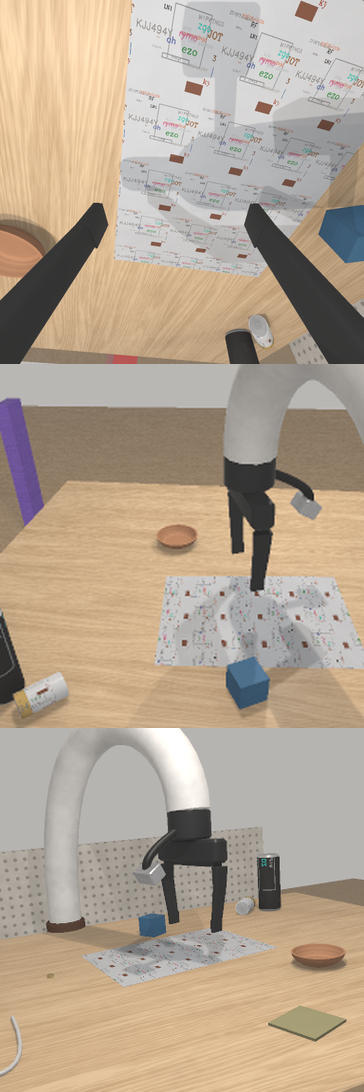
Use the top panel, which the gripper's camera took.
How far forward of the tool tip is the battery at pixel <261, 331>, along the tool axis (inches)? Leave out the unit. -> 0.9
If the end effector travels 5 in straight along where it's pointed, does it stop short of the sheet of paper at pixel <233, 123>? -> No.
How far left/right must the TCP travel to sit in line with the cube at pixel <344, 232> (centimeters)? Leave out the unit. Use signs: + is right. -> 16.9
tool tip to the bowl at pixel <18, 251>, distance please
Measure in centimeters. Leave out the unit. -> 22.2
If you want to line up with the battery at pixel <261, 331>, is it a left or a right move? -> right
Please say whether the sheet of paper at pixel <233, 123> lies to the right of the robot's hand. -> Yes.
